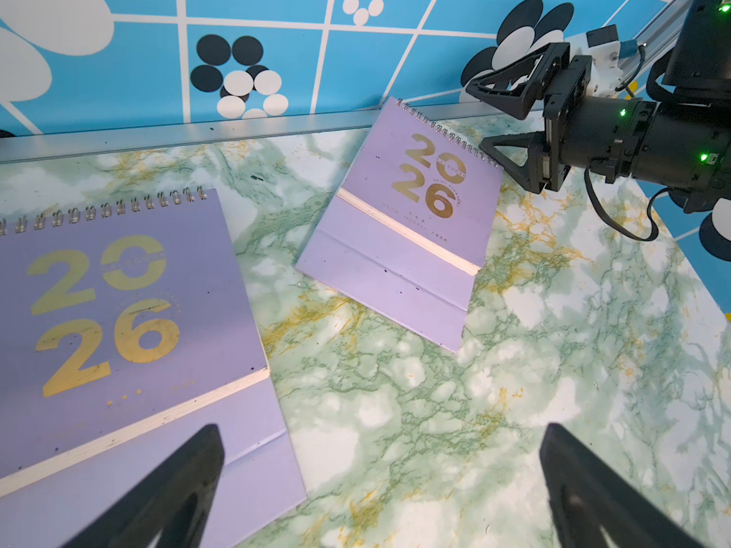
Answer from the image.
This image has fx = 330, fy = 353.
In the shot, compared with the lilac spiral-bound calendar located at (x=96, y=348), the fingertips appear lower.
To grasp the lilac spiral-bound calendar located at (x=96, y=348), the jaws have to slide left.
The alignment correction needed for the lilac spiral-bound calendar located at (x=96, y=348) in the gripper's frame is 16 centimeters left and 4 centimeters down.
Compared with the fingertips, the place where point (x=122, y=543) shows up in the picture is lower.
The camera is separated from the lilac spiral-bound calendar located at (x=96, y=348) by 19 centimeters.
